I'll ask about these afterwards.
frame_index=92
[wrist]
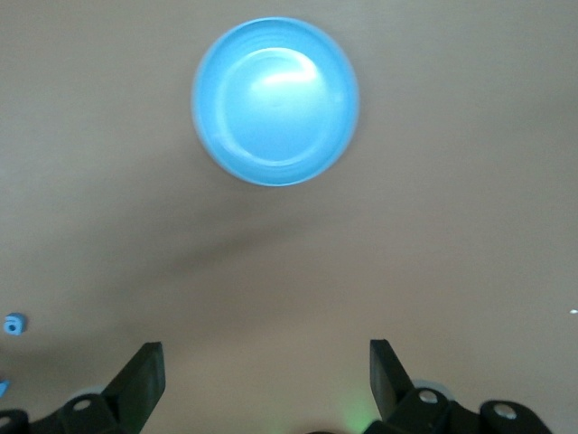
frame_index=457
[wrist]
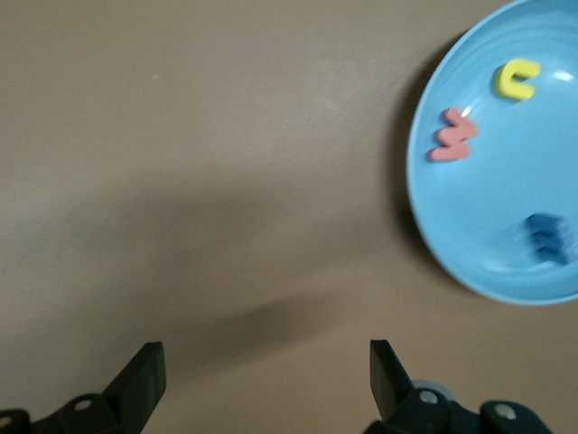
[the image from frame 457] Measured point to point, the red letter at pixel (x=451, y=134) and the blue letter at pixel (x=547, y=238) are 103 mm apart.
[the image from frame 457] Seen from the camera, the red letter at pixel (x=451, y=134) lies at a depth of 228 mm.
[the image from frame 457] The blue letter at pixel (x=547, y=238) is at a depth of 244 mm.
